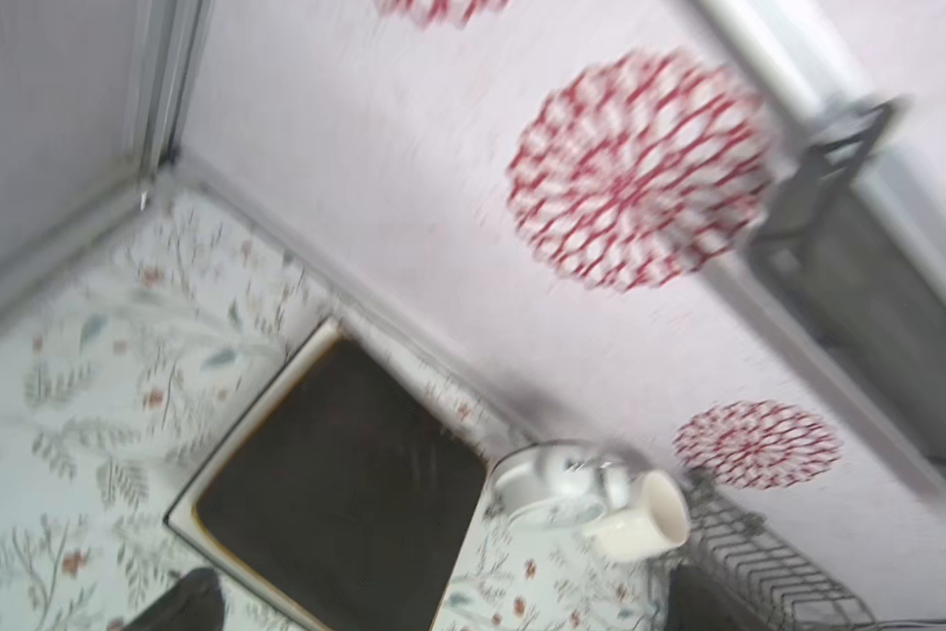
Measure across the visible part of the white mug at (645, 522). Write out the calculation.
True size ≈ 11.3 cm
Edge pixels: (608, 557), (681, 491)
Size in pixels = √((681 - 608)² + (557 - 491)²) = 98 px
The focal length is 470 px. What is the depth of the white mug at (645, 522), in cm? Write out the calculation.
Distance = focal length · true size / size in pixels = 470 · 11.3 / 98 = 54.2 cm
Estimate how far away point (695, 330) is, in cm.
47.0
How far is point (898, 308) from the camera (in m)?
0.288
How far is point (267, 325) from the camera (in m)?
0.439
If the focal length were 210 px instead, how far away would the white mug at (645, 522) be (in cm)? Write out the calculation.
Distance = focal length · true size / size in pixels = 210 · 11.3 / 98 = 24.2 cm
